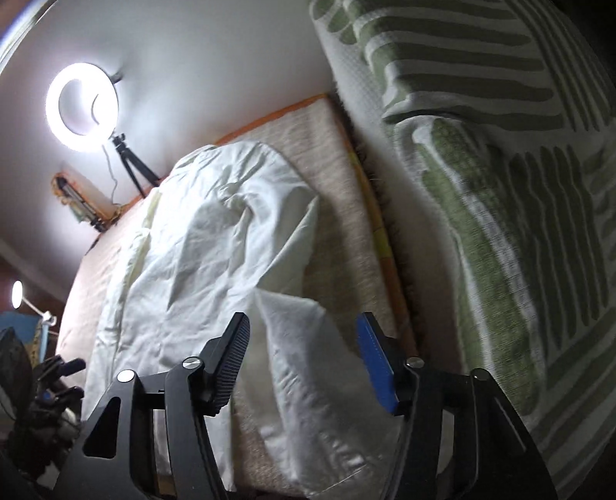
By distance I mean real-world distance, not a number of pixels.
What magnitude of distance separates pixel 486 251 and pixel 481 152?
0.11m

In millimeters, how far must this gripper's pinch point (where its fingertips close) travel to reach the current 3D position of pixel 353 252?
79

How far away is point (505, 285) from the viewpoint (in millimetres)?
109

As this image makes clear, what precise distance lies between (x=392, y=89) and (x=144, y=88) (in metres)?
0.57

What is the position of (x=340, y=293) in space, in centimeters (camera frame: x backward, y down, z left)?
(-17.3, 2.9, -2.7)

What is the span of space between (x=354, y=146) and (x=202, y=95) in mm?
391

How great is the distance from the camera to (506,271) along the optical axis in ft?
0.36

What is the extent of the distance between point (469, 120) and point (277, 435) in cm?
32.9

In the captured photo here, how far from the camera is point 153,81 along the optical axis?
0.36m

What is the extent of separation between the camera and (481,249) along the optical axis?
127 mm

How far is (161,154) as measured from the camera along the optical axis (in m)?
0.55

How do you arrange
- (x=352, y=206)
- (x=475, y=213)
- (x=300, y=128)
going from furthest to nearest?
(x=300, y=128), (x=352, y=206), (x=475, y=213)

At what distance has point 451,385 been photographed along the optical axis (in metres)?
0.06

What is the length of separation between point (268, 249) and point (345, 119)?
293 mm

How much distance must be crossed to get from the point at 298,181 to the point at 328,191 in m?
0.04

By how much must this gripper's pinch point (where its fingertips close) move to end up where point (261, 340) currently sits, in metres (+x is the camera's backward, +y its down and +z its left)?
(-0.033, 0.026, 0.032)

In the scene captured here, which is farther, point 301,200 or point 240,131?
point 240,131

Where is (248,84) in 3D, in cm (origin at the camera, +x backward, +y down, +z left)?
(-42.1, -38.4, 12.6)

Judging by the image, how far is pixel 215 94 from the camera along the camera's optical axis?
432mm

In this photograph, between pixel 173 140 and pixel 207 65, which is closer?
pixel 207 65

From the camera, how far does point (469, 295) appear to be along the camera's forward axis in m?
0.13

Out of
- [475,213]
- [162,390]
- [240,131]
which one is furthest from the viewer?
[240,131]

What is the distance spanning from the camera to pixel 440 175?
0.544 ft

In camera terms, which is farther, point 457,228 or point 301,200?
point 301,200

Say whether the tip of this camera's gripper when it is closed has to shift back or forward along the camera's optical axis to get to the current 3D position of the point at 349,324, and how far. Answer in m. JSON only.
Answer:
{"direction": "forward", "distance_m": 0.027}

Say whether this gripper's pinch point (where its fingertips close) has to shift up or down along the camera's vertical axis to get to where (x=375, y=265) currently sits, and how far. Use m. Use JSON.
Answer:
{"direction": "up", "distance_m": 0.028}

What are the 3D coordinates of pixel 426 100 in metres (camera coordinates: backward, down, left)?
(-0.171, -0.150, -0.120)
